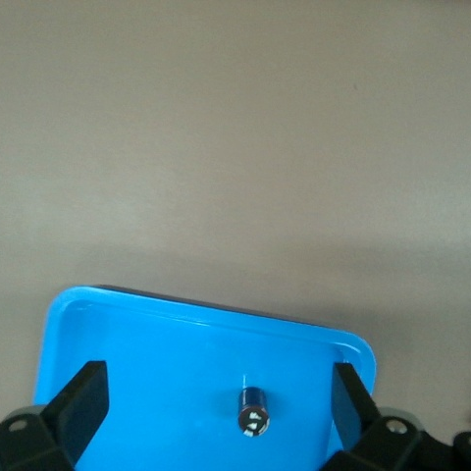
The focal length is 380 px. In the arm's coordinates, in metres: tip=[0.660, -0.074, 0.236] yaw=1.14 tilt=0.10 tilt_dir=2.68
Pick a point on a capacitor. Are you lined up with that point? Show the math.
Capacitor: at (253, 410)
Going straight down, the gripper lands at: (233, 301)
Error right in the image ~ 0.018 m
Error up in the image ~ -0.097 m
Image right, in the arm's axes = (cos(yaw), sin(yaw)) = (cos(1.14), sin(1.14)) = (0.418, 0.909)
Image up, in the arm's axes = (-sin(yaw), cos(yaw)) = (-0.909, 0.418)
Move = error right * image right + error up * image up = 0.018 * (0.418, 0.909) + (-0.097) * (-0.909, 0.418) = (0.096, -0.024) m
Goal = tip + move = (0.660, -0.074) + (0.096, -0.024) = (0.756, -0.098) m
Length of the move = sqrt(0.096**2 + (-0.024)**2) = 0.099 m
Lined up (within 0.02 m)? 0.099 >= 0.02, so no
